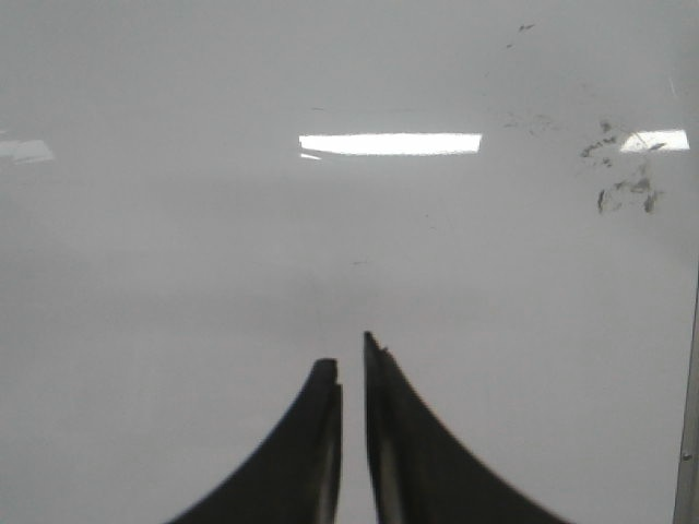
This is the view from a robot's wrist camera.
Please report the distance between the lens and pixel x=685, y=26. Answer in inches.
The depth is 13.3in.
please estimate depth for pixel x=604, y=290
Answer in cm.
35.8cm or so.
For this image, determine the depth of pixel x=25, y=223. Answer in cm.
Depth: 35.1cm.
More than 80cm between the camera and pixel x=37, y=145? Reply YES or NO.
NO
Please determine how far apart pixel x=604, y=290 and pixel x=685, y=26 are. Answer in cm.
Approximately 17.3cm.
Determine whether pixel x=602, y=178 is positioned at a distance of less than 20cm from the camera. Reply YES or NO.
NO
